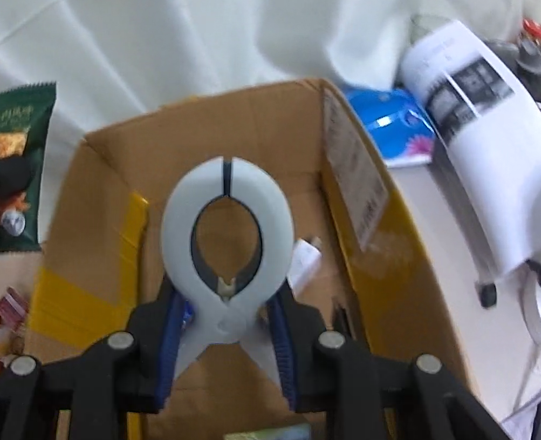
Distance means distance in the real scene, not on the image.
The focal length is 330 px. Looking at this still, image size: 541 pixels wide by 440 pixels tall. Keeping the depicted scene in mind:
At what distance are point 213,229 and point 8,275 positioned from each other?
0.350m

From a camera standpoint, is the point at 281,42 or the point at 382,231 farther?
the point at 281,42

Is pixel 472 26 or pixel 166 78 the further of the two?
pixel 472 26

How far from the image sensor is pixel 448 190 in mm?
373

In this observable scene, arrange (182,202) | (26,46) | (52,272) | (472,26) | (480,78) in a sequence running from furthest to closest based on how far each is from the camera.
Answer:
(472,26)
(480,78)
(26,46)
(52,272)
(182,202)

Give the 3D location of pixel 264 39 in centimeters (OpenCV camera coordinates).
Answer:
(-0.2, -21.6, 35.8)

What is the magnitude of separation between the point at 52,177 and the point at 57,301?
0.304 m

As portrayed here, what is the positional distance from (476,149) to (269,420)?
342mm

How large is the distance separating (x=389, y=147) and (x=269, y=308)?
13.39 inches

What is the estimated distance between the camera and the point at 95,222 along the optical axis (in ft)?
0.902

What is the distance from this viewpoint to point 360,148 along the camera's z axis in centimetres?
24.1

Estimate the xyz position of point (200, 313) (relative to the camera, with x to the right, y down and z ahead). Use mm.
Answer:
(-21, 30, 101)

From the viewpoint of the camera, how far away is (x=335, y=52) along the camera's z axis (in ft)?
1.238

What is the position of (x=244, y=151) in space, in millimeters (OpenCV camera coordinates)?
(-27, -70, 335)

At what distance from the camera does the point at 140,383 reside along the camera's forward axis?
6.9 centimetres

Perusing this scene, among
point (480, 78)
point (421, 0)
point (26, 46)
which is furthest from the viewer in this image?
point (421, 0)

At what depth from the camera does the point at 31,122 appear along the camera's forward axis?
5.24 inches

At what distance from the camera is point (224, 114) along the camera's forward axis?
11.65 inches

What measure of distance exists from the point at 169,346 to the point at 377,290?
19.2cm

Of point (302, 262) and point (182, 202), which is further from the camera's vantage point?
point (302, 262)

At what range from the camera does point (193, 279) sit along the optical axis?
9.7 centimetres

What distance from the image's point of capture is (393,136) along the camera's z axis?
0.379 meters

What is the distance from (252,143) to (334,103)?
0.317 ft
